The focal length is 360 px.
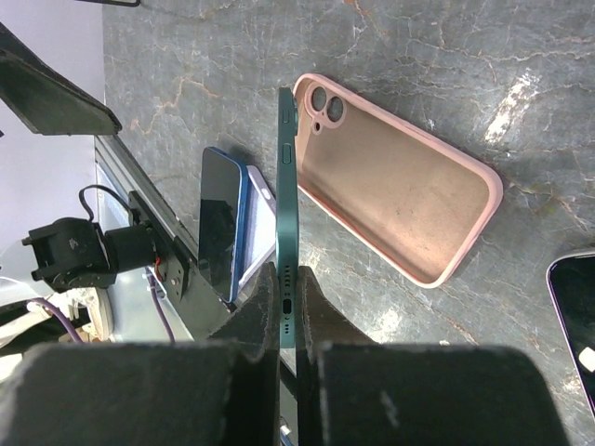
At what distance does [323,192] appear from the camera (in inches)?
10.43

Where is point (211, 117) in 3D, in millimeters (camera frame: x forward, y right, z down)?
(364, -84, -107)

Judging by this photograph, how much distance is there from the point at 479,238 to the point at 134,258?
0.445 meters

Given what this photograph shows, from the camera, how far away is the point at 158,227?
521 mm

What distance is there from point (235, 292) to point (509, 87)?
0.932 ft

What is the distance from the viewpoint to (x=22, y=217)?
0.704 meters

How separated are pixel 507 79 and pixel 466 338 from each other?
136 millimetres

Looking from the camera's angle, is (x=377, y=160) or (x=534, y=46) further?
(x=377, y=160)

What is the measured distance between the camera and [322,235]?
0.276 m

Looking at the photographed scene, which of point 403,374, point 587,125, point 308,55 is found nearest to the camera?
point 403,374

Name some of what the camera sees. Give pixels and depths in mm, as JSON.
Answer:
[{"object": "case", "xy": [400, 181], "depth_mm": 216}, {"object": "phone", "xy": [287, 186], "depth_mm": 132}]

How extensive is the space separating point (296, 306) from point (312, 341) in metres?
0.027

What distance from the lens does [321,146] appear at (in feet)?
0.848

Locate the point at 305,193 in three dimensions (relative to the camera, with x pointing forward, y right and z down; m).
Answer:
(0.268, 0.007, -0.022)

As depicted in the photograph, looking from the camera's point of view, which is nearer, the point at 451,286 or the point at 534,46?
the point at 534,46

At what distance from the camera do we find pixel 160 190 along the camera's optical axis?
0.505m

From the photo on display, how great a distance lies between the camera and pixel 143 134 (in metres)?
0.512

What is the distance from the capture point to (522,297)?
17.7cm
